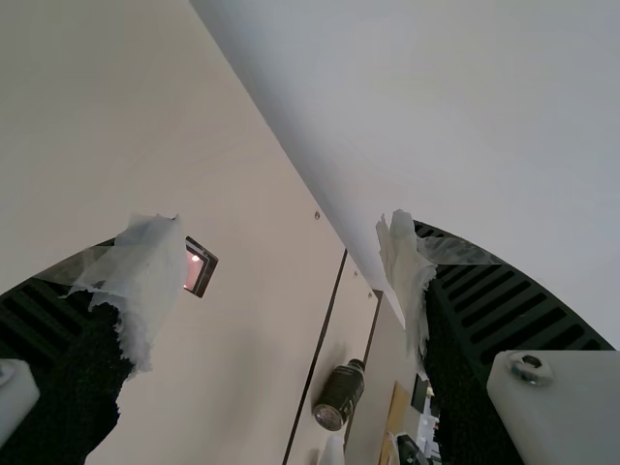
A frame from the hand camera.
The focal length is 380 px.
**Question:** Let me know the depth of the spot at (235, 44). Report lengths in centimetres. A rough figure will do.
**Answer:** Approximately 48 centimetres

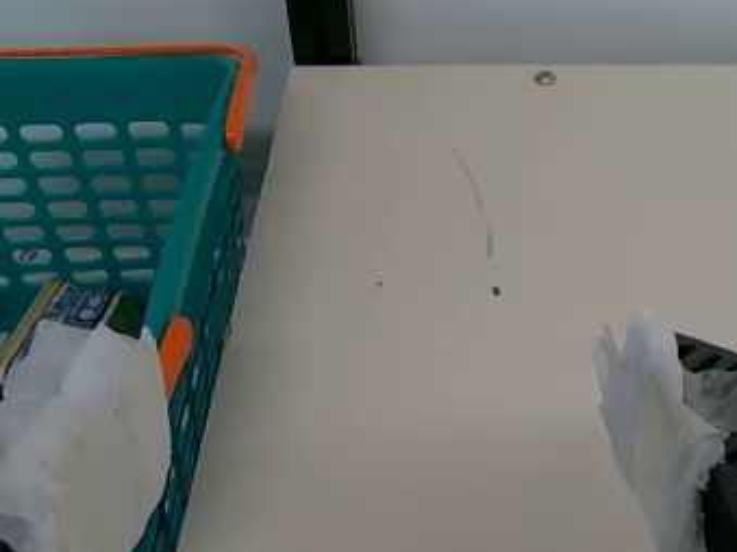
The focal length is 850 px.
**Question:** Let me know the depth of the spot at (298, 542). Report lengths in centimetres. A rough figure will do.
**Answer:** Approximately 32 centimetres

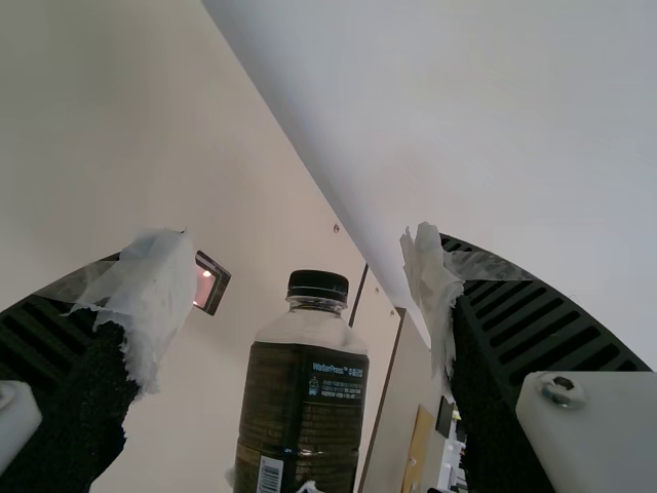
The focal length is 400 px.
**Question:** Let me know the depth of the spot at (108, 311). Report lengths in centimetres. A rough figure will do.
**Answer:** Approximately 9 centimetres

